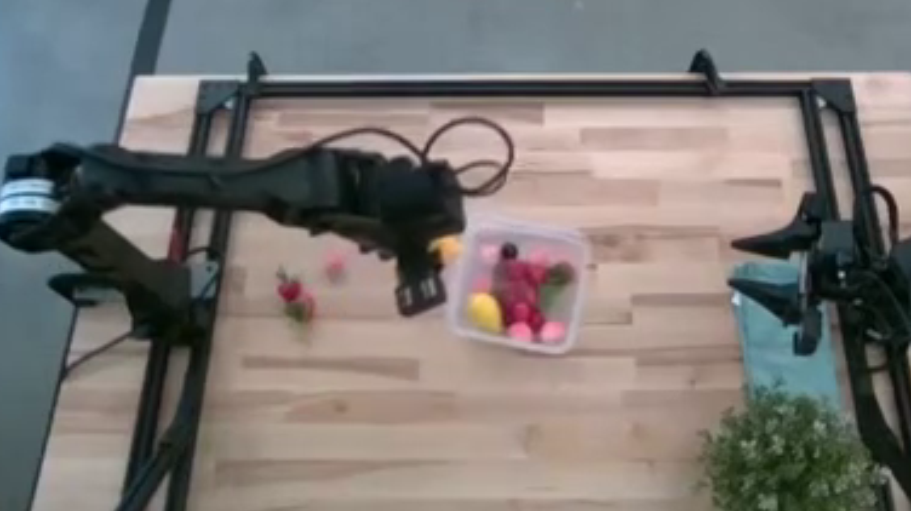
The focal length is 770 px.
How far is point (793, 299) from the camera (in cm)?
81.5
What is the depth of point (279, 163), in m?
0.722
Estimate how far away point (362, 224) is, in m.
0.741
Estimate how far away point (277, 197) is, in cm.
70.7
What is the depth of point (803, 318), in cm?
79.9
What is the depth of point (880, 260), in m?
0.833
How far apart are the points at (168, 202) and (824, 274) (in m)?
0.664
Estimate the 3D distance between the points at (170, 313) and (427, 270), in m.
0.317
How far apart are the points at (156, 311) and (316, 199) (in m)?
0.324
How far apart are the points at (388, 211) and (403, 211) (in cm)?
1.5
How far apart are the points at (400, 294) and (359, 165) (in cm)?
16.8
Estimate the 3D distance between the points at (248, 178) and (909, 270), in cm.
63.6
